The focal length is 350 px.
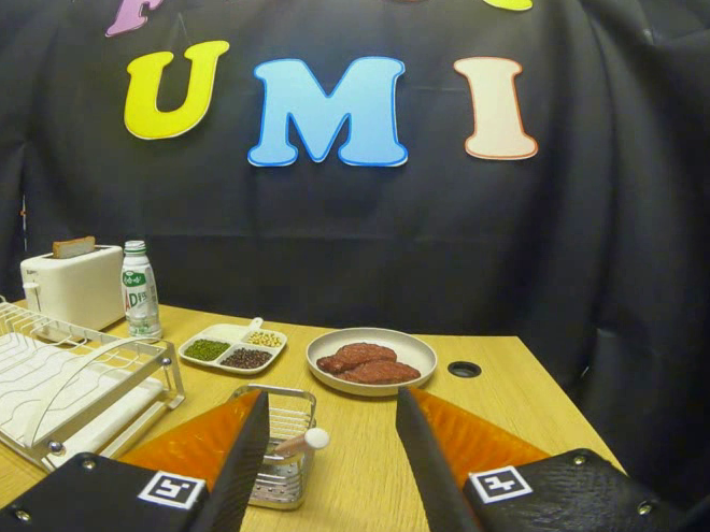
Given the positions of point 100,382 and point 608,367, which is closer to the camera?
point 100,382

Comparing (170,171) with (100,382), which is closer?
(100,382)

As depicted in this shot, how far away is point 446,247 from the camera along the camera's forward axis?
2.353ft

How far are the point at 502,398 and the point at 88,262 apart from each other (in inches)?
27.12

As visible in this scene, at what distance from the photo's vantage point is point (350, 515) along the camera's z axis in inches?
8.62

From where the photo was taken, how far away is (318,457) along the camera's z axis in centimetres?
30.3

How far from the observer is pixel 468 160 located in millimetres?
686

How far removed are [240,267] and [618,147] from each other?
92.2cm

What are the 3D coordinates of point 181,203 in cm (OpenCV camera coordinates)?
(-39.3, -16.1, 72.0)

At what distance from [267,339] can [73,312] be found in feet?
1.116

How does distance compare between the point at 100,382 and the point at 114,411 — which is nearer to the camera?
the point at 114,411

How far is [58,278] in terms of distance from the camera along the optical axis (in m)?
0.404

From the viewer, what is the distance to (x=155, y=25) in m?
0.634

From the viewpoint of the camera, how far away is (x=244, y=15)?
2.109 ft

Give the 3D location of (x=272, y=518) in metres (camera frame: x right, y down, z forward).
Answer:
(-0.062, 0.235, 0.206)

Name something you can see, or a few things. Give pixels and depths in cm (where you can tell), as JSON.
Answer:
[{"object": "toaster", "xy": [72, 284], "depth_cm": 43.3}, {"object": "dish rack", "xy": [45, 373]}, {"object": "bottle", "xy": [138, 290], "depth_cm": 48.6}, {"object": "bench", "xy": [389, 501], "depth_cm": 23.8}, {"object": "small wire basket", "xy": [287, 474]}]

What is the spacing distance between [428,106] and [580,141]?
1.200 feet

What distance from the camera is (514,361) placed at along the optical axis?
1.763ft
